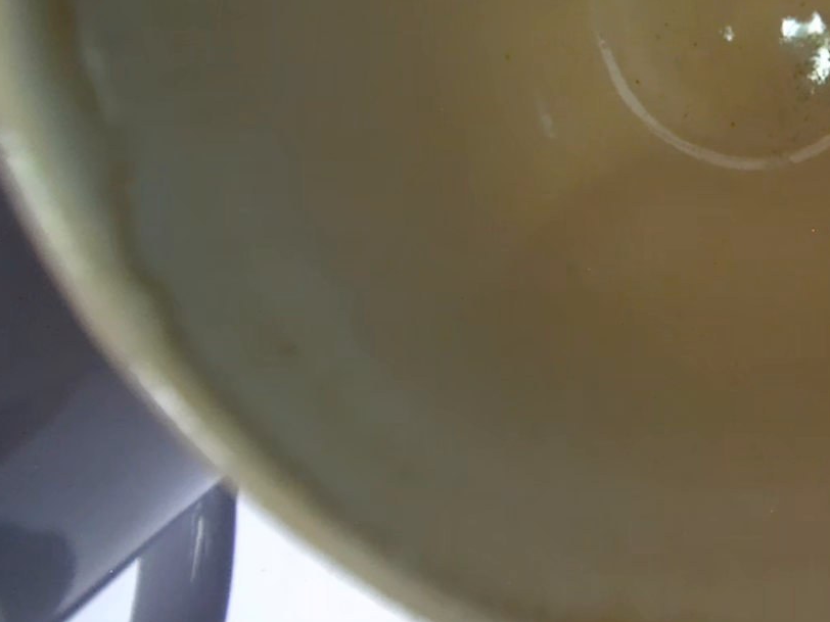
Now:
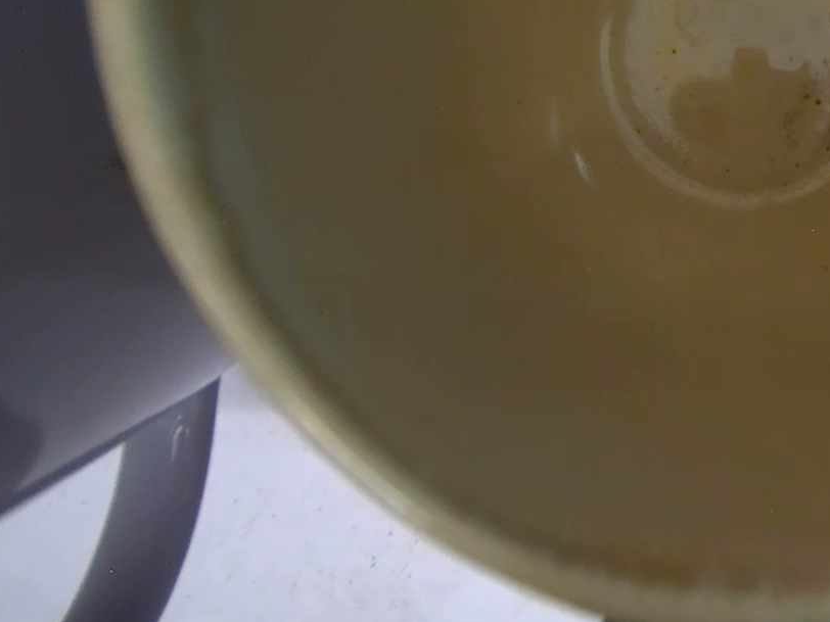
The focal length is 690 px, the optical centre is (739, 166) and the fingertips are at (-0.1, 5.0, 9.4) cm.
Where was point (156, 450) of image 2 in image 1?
[178, 549]
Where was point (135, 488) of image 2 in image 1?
[158, 584]
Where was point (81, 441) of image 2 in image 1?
[107, 557]
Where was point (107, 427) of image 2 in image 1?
[128, 539]
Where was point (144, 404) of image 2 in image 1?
[159, 512]
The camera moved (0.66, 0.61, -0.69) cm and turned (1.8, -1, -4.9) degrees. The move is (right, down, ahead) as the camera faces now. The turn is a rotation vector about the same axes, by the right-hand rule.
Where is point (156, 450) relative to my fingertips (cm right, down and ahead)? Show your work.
Match in image 1: (178, 549)
Lens distortion: small, but non-square pixels can throw off triangulation
Depth ≈ 11.4 cm
Right of the camera ≈ -9.6 cm
Down from the camera ≈ 4.4 cm
From the fingertips = (right, down, depth) - fingertips = (-9.6, 4.4, 11.4) - (-0.1, 5.0, 9.4) = (-9.5, -0.6, 2.0) cm
Between the fingers? no
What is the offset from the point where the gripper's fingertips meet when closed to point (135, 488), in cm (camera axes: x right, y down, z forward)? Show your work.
Match in image 1: (158, 584)
Lens distortion: small, but non-square pixels can throw off triangulation
Depth ≈ 11.3 cm
Right of the camera ≈ -9.9 cm
Down from the camera ≈ 5.0 cm
From the fingertips = (right, down, depth) - fingertips = (-9.9, 5.0, 11.3) - (-0.1, 5.0, 9.4) = (-9.8, 0.0, 1.9) cm
Between the fingers? no
